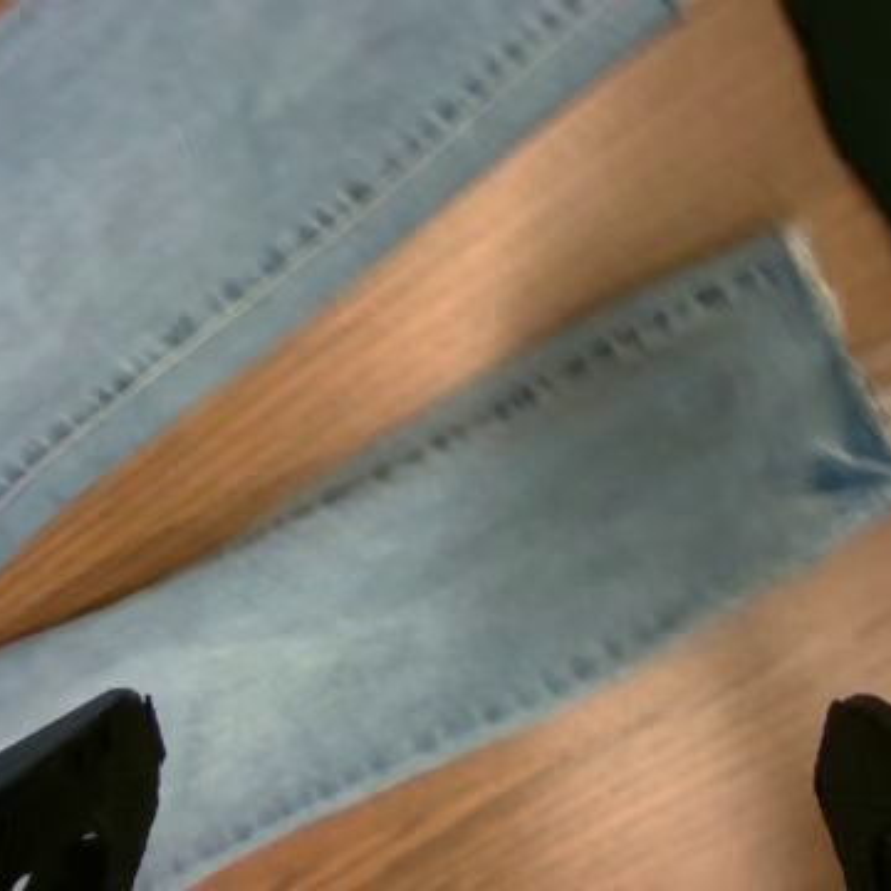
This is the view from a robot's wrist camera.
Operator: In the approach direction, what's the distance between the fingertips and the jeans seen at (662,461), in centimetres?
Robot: approximately 22.7 centimetres
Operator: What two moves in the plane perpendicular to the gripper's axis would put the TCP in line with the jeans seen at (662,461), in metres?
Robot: 0.070 metres to the right; 0.074 metres down
